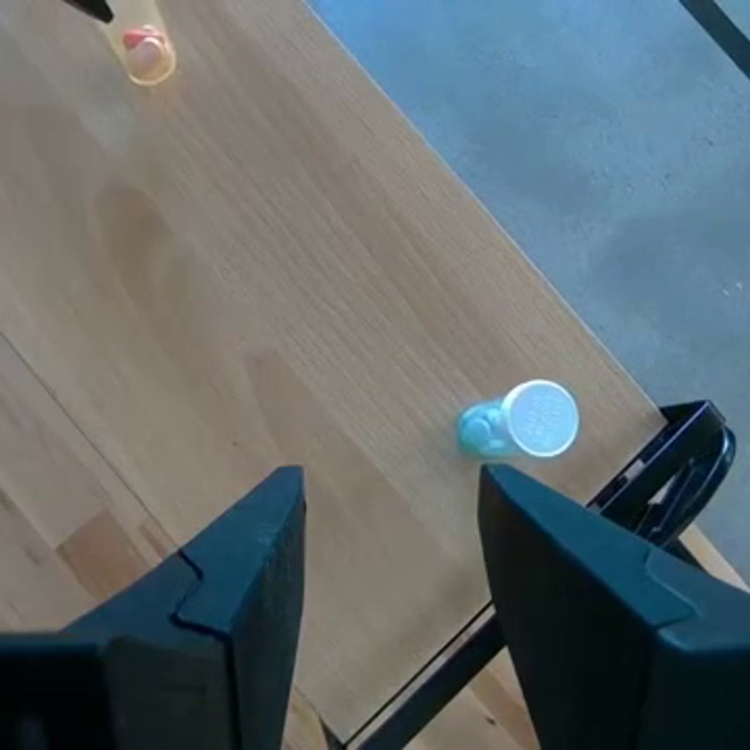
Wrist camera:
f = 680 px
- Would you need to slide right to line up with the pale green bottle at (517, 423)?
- yes
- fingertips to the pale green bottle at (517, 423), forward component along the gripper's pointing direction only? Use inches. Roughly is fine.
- Approx. 4 in.
